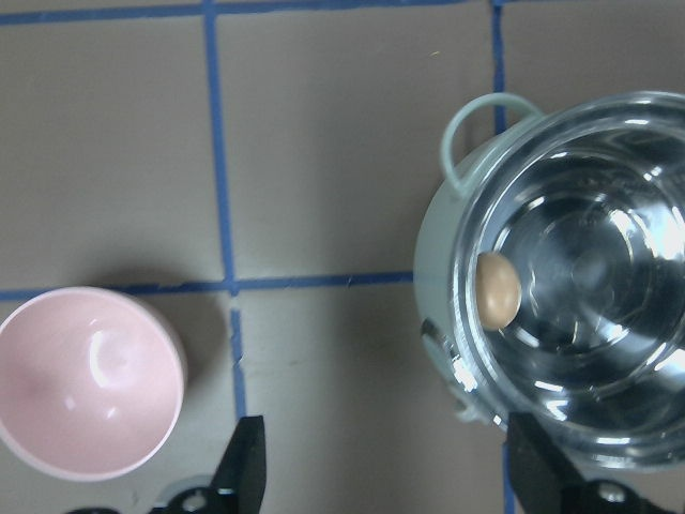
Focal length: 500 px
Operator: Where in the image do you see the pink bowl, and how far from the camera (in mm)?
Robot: 86,379, 437mm
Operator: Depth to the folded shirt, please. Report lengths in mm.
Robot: Folded shirt not found.
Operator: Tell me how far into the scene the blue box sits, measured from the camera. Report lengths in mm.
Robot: Not in the image.
